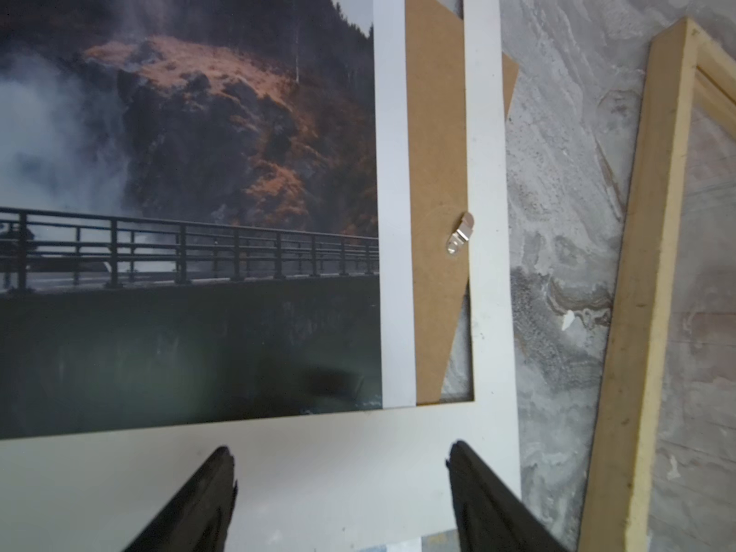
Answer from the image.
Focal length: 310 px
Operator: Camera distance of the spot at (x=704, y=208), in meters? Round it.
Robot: 0.25 meters.
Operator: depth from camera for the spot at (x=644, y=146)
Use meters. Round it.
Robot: 0.22 meters.
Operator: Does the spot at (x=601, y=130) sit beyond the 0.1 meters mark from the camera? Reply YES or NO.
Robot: YES.
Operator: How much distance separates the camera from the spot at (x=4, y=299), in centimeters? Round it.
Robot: 9 centimeters.
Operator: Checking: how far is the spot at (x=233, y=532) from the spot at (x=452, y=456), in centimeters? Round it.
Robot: 8 centimeters.
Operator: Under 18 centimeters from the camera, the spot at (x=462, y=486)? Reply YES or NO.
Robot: YES.
